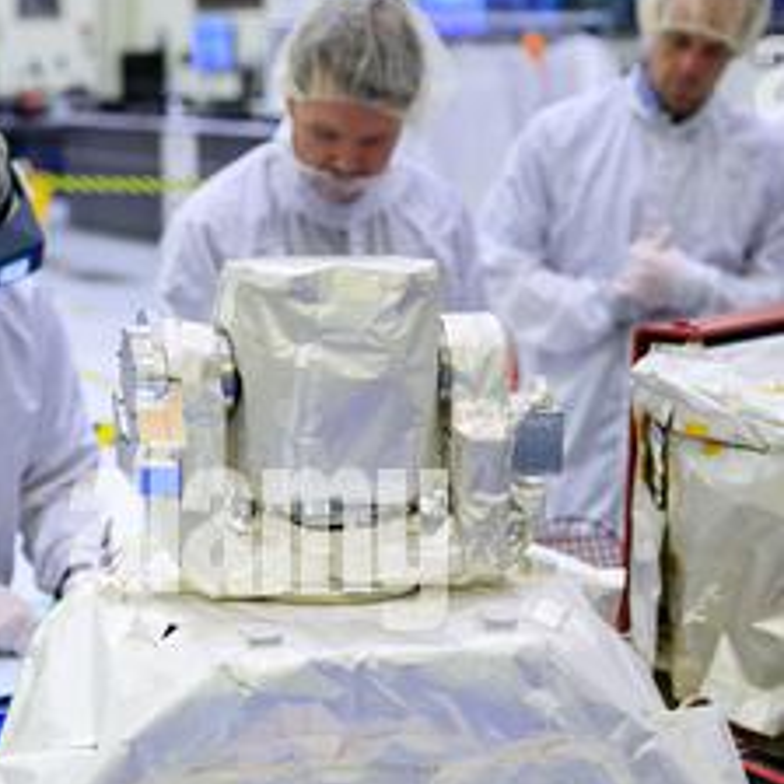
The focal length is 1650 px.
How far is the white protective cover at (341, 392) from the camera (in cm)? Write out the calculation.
Endpoints: (327, 258), (329, 477)
True size ≈ 16.2 cm
Size in the image = √((329 − 327)² + (477 − 258)²) = 219 px
Distance from the camera = focal length × true size / size in the image = 1650 × 16.2 / 219 = 122.1 cm
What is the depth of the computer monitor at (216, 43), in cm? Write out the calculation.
Endpoints: (213, 12), (213, 73)
True size ≈ 33.4 cm
Size in the image = 73 − 12 = 61 px
Distance from the camera = focal length × true size / size in the image = 1650 × 33.4 / 61 = 903.4 cm
